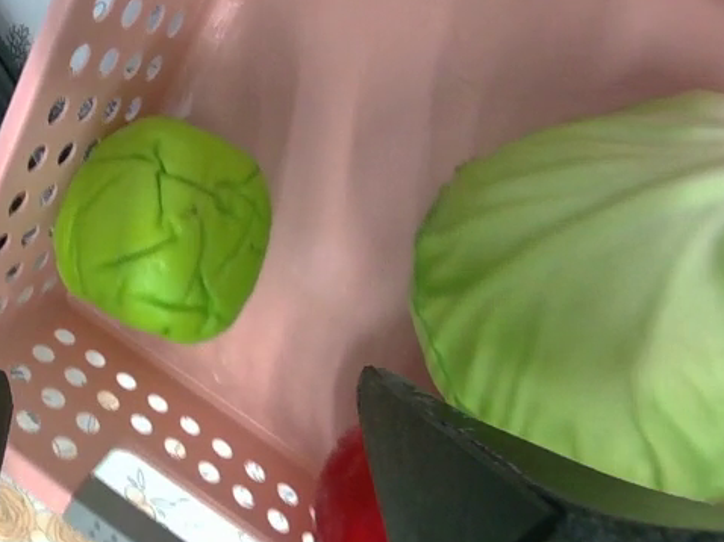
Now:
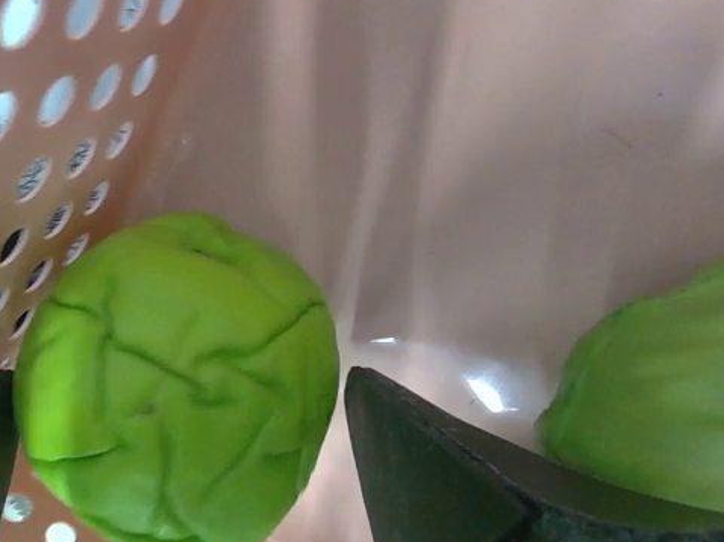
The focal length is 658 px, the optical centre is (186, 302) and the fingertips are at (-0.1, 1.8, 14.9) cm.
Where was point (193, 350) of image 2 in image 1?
[213, 178]
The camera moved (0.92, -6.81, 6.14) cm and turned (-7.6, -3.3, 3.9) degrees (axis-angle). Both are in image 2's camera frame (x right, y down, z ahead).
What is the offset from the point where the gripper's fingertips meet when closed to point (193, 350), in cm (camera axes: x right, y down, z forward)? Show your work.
Match in image 1: (213, 178)
Lens distortion: small
With the camera's turn undone = (213, 178) rotated by (7.6, 3.3, -3.9) degrees = (241, 81)
Parallax in y = 81 - 350 = -269 px
Pixels from centre = 81 - 302 = -221 px
Depth = (focal length × move down - pixels from centre × move ahead) / parallax = (658 × (-6.81) - (-221) × 6.14) / (-269) = (-4480.98 - (-1356.94)) / (-269) = -3124.04 / (-269) = 11.6 cm
Right of the camera = (x - centre x) × depth / focal length = (193 - 186) × 11.6 / 658 = 0.1 cm
Down from the camera = (y - centre y) × depth / focal length = (350 - 302) × 11.6 / 658 = 0.8 cm
From the fingertips = (right, down, depth) - fingertips = (0.1, 0.8, 11.6) - (-0.1, 1.8, 14.9) = (0.2, -1.0, -3.3) cm
Between the fingers? no
